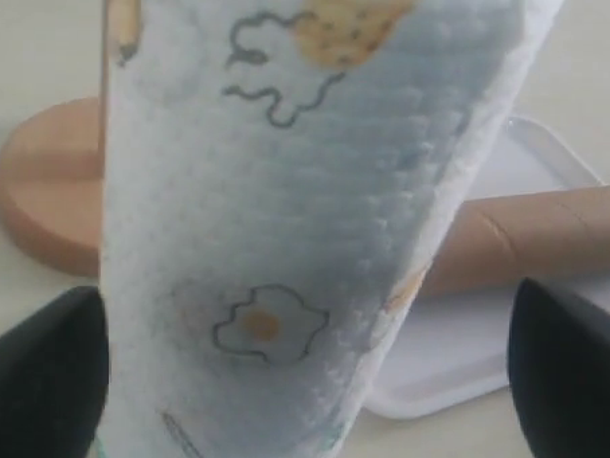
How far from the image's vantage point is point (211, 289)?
12.9 centimetres

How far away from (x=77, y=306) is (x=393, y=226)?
0.055 m

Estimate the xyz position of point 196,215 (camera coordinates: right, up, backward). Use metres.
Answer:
(-0.019, 0.002, -0.119)

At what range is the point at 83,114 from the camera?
38.9cm

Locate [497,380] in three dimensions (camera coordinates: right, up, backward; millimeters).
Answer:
(99, -78, -347)

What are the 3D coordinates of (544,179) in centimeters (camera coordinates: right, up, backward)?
(17.7, 3.7, -48.8)

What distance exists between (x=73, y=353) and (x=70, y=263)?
24.0 centimetres

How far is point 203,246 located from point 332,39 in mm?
50

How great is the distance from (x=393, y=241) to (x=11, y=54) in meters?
0.408

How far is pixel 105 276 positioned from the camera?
6.17 inches

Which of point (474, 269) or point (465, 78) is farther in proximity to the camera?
point (474, 269)

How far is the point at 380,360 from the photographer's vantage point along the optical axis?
17.2 centimetres

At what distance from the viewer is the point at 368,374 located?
170 millimetres

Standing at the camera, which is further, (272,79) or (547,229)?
(547,229)

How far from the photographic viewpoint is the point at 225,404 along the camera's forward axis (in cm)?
15.4

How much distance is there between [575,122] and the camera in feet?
1.810

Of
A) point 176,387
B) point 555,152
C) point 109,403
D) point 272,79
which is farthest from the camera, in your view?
point 555,152

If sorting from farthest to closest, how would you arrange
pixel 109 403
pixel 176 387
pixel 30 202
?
pixel 30 202, pixel 109 403, pixel 176 387

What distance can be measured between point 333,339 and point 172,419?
0.049m

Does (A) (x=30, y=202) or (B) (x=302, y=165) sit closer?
(B) (x=302, y=165)

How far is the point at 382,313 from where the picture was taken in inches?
5.65

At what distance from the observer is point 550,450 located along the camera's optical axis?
0.361 ft

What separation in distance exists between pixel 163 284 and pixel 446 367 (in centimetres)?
24.3
